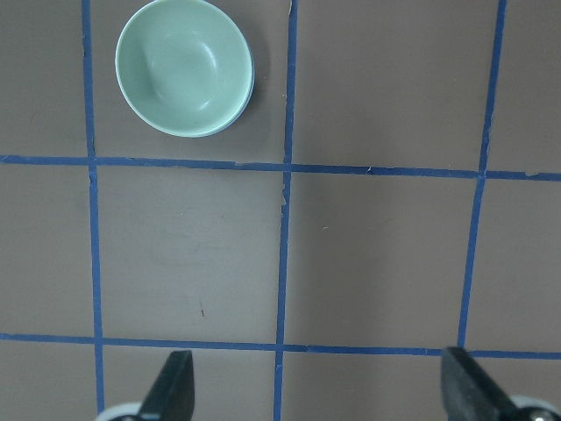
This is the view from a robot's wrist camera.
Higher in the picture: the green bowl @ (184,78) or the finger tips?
the green bowl @ (184,78)
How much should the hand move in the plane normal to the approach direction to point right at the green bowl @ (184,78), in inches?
left 5.1 inches; up 6.9 inches
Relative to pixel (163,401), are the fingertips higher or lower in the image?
higher
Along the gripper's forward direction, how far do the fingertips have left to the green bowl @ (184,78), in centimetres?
about 33.2 centimetres
